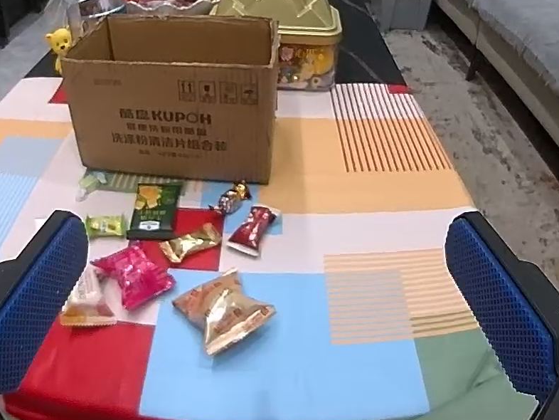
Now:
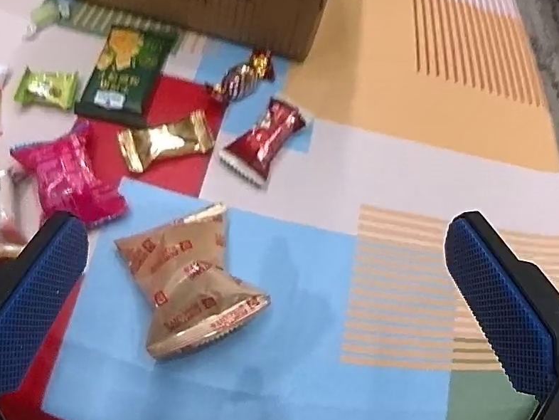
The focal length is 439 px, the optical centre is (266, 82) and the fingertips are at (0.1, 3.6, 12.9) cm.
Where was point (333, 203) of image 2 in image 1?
[305, 257]
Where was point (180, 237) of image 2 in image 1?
[213, 282]
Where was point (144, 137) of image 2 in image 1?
[176, 243]
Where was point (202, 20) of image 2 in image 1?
[197, 169]
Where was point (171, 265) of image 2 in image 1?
[210, 298]
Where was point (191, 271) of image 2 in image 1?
[223, 295]
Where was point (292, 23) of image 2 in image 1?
[254, 159]
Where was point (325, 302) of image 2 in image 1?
[314, 314]
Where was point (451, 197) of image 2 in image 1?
[387, 239]
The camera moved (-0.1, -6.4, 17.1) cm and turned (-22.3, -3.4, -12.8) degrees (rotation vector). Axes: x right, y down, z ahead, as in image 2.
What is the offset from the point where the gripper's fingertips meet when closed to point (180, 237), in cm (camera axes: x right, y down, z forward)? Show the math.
In image 1: (213, 282)
Lens distortion: too large to triangulate
Depth by eye ~ 21.2 cm
Right of the camera ~ -4.4 cm
Down from the camera ~ 7.9 cm
Offset = (right, down, depth) - fingertips = (-4.4, 7.9, 21.2) - (0.1, 3.6, 12.9) = (-4.5, 4.3, 8.3) cm
Between the fingers? no
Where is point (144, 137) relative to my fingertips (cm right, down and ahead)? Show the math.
In image 1: (176, 243)
Lens distortion: too large to triangulate
Depth by eye ~ 27.2 cm
Right of the camera ~ -7.9 cm
Down from the camera ~ 3.5 cm
Offset = (right, down, depth) - fingertips = (-7.9, 3.5, 27.2) - (0.1, 3.6, 12.9) = (-8.0, -0.1, 14.3) cm
Between the fingers? no
